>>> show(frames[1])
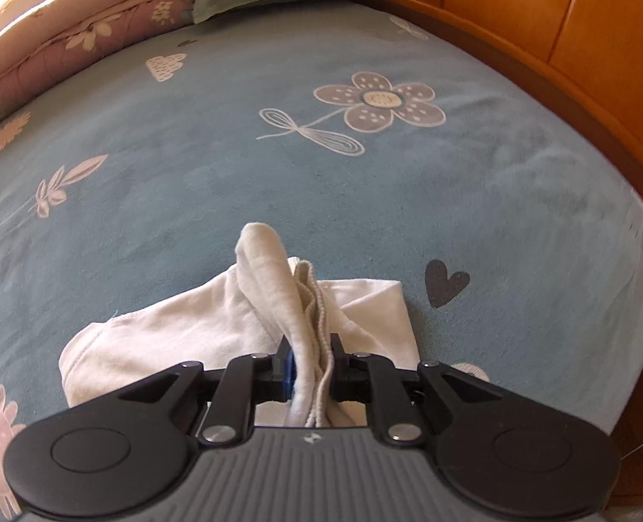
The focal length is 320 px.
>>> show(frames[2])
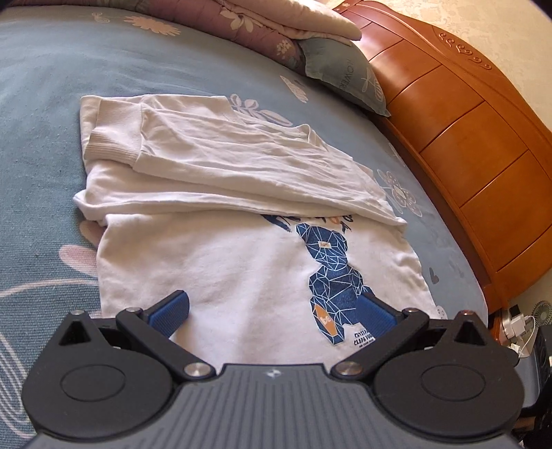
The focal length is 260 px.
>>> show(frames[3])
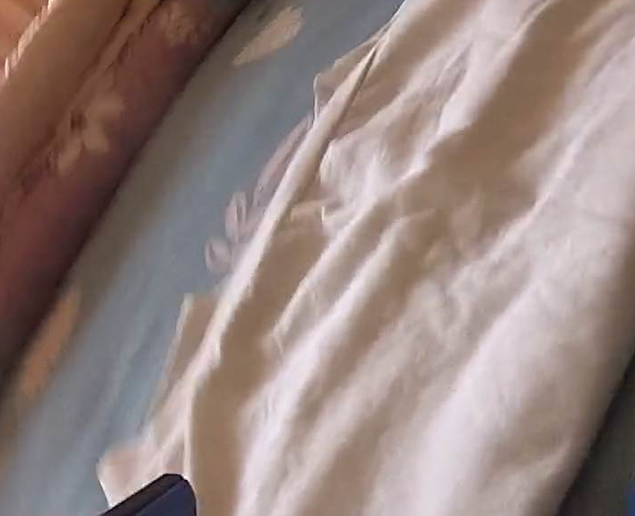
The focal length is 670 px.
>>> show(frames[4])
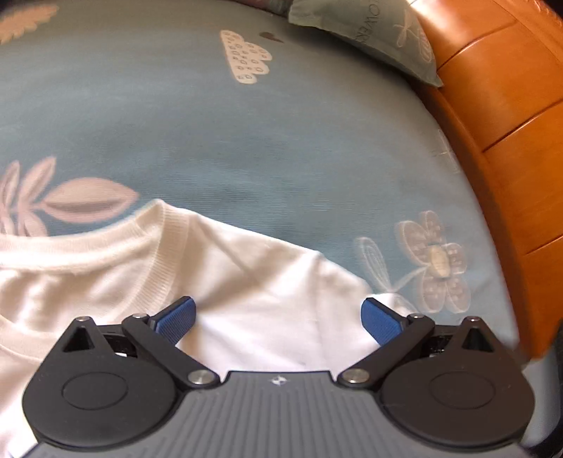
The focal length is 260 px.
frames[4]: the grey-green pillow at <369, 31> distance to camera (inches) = 14.7
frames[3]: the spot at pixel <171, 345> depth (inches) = 14.8
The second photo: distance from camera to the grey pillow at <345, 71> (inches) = 28.3
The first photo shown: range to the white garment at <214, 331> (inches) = 6.7
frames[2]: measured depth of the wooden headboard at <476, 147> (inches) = 26.0
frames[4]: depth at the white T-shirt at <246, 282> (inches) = 6.4
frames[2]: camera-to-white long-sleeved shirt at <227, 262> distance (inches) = 7.1
